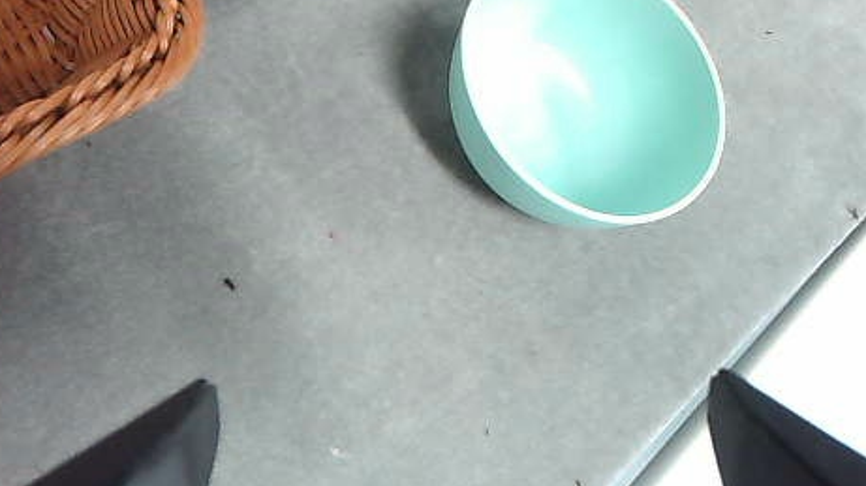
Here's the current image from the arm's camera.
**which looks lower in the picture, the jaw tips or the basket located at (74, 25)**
The jaw tips.

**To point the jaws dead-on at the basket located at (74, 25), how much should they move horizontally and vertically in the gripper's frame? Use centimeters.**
13.8 centimetres left, 2.2 centimetres up.

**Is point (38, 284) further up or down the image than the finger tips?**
Up.

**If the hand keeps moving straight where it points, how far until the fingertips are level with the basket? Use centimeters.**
Around 19.5 centimetres.

